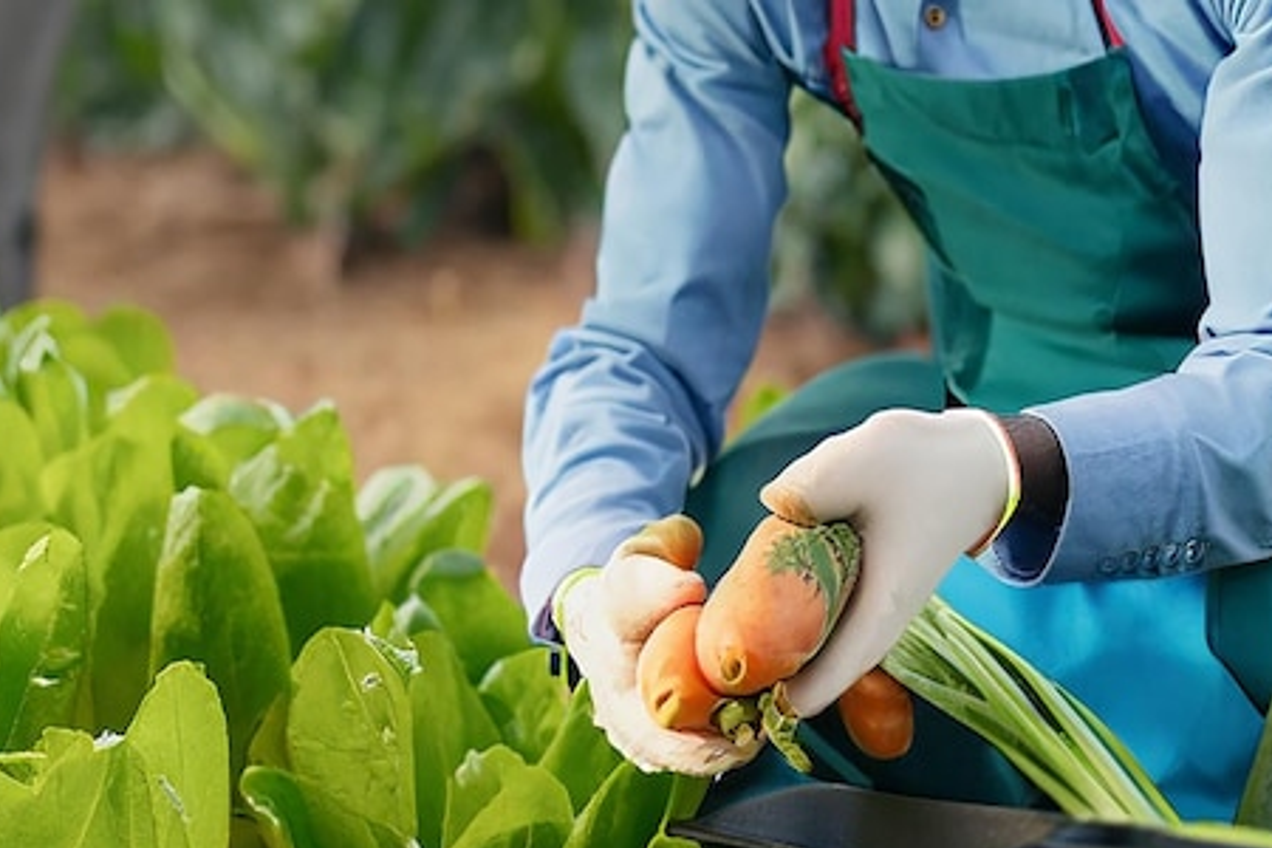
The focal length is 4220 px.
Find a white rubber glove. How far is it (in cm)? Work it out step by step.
Location: (894, 524)
Edges: (795, 710), (956, 411)
Apparent size = sqrt((956 - 795)**2 + (710 - 411)**2) = 340 px
Real size ~ 15.4 cm
Depth = focal length * real size / apparent size = 4220 * 15.4 / 340 = 191.1 cm
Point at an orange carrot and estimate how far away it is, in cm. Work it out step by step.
Location: (775, 603)
Edges: (713, 685), (835, 524)
Apparent size = sqrt((835 - 713)**2 + (685 - 524)**2) = 202 px
Real size ~ 9.1 cm
Depth = focal length * real size / apparent size = 4220 * 9.1 / 202 = 190.1 cm
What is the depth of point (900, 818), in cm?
199.8
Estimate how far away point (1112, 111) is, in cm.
213.4
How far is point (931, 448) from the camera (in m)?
1.903
